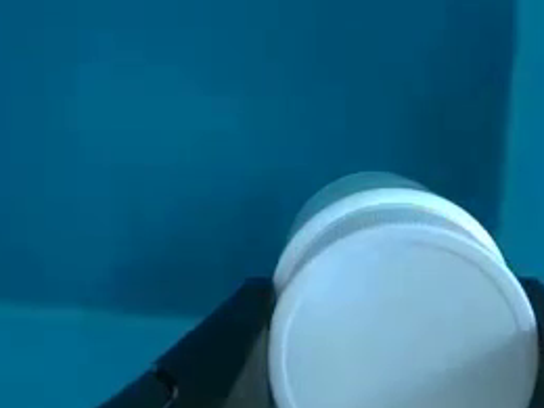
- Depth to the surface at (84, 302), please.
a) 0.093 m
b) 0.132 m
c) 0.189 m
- c
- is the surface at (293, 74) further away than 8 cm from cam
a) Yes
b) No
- a
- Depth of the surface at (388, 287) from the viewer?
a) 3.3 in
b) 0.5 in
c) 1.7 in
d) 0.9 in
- a
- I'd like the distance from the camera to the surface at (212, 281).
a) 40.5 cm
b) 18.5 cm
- b
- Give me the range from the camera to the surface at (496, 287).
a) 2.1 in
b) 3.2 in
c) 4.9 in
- b
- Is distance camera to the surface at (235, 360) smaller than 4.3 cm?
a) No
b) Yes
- a
